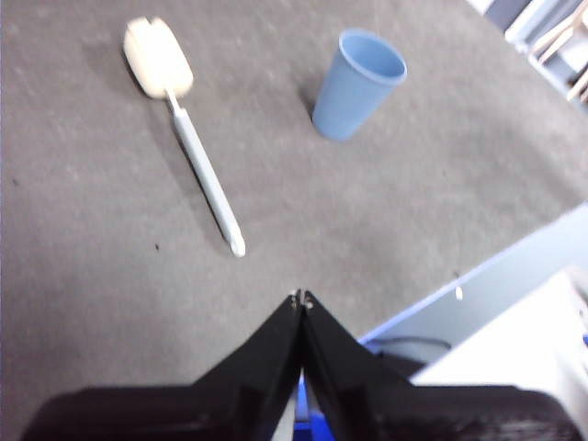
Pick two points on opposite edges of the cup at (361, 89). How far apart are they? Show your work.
Physical size ≈ 7.3 cm
Opposite edges: (325, 76), (385, 98)
Apparent size = √((385 − 325)² + (98 − 76)²) = 64 px
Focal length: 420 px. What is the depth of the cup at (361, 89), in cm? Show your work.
Depth = focal length × physical size ÷ apparent size = 420 × 7.3 ÷ 64 = 47.9 cm
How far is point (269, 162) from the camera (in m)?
0.460
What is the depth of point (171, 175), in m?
0.402
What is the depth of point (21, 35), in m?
0.428
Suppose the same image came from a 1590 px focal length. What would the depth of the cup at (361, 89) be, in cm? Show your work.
Depth = focal length × physical size ÷ apparent size = 1590 × 7.3 ÷ 64 = 181.4 cm
